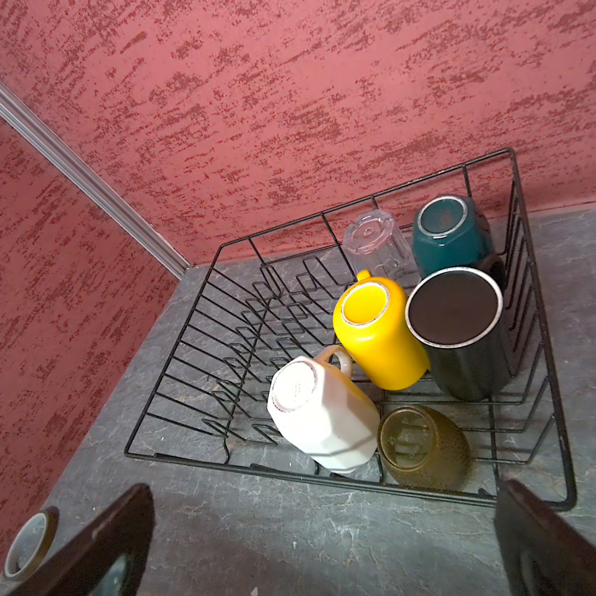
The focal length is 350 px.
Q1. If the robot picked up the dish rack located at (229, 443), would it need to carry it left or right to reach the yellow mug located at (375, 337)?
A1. right

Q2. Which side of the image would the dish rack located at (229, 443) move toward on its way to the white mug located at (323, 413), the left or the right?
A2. right

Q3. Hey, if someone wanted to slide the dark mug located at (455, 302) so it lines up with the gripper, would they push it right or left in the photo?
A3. left

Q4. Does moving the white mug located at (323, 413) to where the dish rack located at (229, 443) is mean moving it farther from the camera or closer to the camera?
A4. farther

